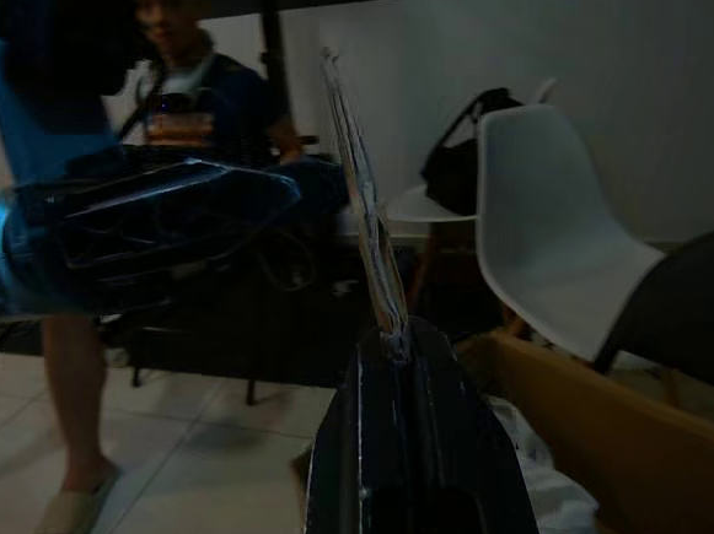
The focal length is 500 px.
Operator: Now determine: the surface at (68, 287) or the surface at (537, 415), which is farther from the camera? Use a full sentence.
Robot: For the surface at (68, 287) versus the surface at (537, 415), the deeper object is the surface at (537, 415).
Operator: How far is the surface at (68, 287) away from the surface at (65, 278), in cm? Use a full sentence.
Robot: The segment joining the surface at (68, 287) and the surface at (65, 278) has a length of 0.3 centimetres.
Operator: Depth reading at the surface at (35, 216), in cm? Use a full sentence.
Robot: From the lens, the surface at (35, 216) is about 15.1 centimetres away.
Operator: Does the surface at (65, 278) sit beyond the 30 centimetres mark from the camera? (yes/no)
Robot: No
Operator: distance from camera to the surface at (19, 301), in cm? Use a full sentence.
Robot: The z-distance from the camera to the surface at (19, 301) is 16.3 centimetres.
